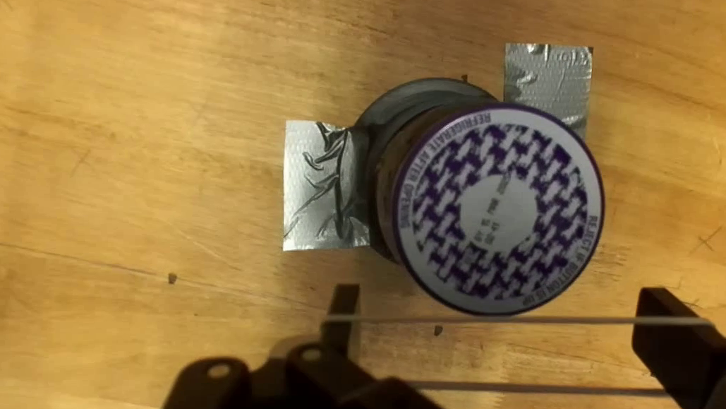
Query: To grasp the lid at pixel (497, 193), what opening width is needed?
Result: ~0.063 metres
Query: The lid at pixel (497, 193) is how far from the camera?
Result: ~0.156 metres
